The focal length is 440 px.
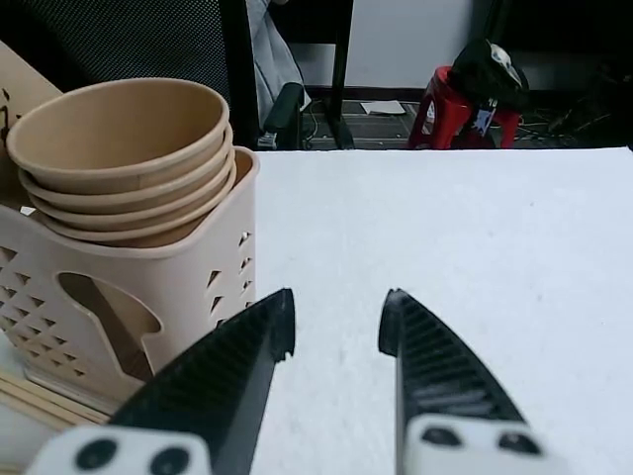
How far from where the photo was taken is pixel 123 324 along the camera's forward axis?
193mm

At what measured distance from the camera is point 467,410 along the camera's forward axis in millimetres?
83

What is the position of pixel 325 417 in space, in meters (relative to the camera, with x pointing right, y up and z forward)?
(0.000, -0.108, 0.270)

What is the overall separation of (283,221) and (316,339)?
0.129m

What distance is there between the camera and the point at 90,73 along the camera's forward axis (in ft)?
2.100

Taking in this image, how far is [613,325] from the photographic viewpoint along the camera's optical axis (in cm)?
33.8

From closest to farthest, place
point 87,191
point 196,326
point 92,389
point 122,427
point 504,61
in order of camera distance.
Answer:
point 122,427 → point 87,191 → point 196,326 → point 92,389 → point 504,61

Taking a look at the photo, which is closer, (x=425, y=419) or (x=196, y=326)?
(x=425, y=419)

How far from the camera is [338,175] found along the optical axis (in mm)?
459

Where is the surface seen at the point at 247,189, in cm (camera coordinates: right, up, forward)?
(-3.2, 2.0, 18.1)

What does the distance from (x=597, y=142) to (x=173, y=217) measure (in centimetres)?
217.5

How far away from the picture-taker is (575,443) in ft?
0.877

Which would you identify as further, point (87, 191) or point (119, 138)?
point (119, 138)

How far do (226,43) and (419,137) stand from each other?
3.894ft

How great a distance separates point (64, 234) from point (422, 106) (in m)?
1.602

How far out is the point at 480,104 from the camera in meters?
1.335

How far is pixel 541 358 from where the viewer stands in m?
0.311

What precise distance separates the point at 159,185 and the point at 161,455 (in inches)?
3.55

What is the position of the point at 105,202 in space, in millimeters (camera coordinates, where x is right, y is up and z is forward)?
(-68, 11, 137)

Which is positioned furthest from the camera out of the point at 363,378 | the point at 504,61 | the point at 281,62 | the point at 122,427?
the point at 504,61

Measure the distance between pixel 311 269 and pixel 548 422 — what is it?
0.192 metres

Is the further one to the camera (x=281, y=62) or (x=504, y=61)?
(x=504, y=61)

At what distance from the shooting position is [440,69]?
4.756 ft
